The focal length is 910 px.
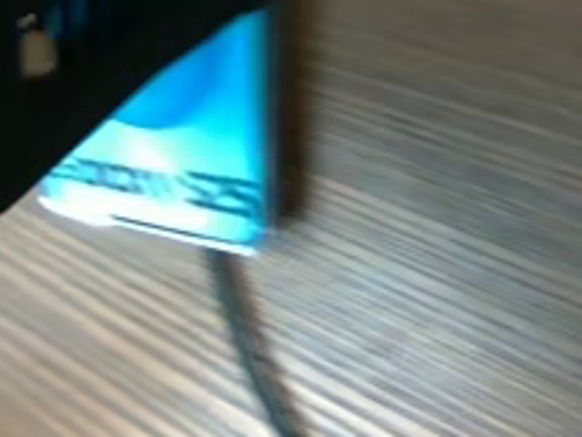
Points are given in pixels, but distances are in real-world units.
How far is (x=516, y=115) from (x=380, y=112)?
1.14 inches

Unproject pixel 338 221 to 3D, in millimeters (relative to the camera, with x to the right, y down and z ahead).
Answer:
(10, 0, 201)

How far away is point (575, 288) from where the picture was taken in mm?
173

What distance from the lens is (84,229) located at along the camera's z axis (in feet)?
0.844

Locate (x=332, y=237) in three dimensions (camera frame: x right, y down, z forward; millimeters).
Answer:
(9, 4, 204)

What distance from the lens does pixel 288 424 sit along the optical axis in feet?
0.745

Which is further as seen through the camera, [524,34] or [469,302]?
[469,302]

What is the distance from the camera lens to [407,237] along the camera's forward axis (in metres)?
0.192

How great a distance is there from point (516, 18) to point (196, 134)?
76 millimetres

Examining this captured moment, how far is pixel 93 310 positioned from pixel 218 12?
0.140 meters

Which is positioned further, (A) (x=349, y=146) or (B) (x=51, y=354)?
(B) (x=51, y=354)

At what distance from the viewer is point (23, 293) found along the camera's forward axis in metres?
0.284

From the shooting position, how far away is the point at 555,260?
0.174m

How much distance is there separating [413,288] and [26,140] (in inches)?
4.21

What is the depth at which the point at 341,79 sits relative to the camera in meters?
0.190

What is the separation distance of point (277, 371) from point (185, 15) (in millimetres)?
109

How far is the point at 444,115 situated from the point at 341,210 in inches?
1.33

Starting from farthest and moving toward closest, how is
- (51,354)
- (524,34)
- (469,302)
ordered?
(51,354), (469,302), (524,34)

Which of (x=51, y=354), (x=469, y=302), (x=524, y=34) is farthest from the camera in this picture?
(x=51, y=354)

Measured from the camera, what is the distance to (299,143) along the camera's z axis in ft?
0.661

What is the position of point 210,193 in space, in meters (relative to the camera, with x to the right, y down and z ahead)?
(-0.019, -0.006, 0.208)

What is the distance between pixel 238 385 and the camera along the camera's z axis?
0.770ft
